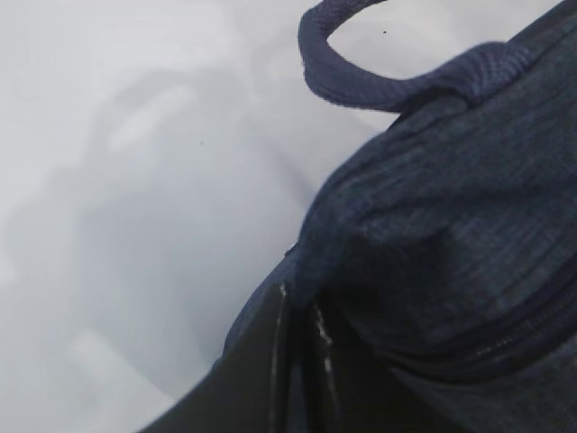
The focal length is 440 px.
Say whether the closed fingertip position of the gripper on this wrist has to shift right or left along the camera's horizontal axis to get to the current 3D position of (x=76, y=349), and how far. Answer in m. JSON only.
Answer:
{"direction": "left", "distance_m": 0.104}

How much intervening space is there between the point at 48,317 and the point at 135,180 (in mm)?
92

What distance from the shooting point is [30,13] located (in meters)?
0.342

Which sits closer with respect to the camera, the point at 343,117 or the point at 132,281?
the point at 132,281

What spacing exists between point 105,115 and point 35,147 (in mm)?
47

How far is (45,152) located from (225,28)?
0.182m

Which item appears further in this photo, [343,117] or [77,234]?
[343,117]

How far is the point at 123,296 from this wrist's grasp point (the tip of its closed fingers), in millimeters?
144

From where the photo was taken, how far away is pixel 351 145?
12.81 inches

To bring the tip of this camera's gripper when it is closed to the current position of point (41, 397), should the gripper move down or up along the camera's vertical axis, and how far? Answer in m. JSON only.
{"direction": "down", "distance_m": 0.052}

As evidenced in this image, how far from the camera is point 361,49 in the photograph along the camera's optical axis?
38.7 centimetres

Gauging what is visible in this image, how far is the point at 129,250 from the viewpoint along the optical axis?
0.247 metres

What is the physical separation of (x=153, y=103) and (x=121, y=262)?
12.5cm

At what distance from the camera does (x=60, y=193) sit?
259 mm

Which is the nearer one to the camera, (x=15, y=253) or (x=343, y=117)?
(x=15, y=253)

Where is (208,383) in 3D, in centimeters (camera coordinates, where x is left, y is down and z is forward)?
(1.3, 3.0, 7.3)

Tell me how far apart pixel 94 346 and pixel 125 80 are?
19.1 centimetres

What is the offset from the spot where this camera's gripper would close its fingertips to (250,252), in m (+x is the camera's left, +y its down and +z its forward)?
(0.025, -0.006, 0.139)

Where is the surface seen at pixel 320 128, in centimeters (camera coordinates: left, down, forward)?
(-2.3, -5.5, 33.0)

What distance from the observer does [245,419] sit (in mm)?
63

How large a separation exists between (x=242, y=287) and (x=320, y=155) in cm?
11.6

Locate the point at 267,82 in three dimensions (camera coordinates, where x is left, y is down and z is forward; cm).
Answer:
(1.7, -9.4, 34.8)

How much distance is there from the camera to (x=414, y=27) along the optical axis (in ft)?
1.369

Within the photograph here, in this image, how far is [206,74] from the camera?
1.114 feet

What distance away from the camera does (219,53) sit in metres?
0.356
